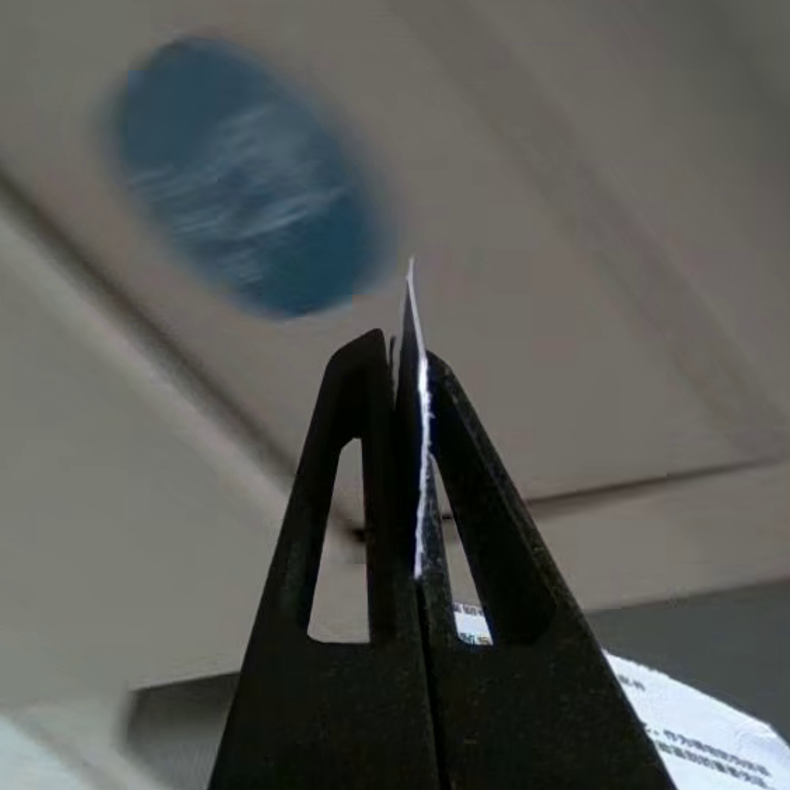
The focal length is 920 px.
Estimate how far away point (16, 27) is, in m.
0.28
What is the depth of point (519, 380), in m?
0.30
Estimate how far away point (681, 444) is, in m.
0.29
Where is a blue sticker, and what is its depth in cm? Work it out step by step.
Location: (242, 176)
Edges: (145, 61), (347, 300)
Apparent span = √((347 − 145)² + (300 − 61)²) = 313 px
True span ≈ 9.8 cm
Distance from the camera = focal length × true span / apparent span = 920 × 9.8 / 313 = 28.8 cm
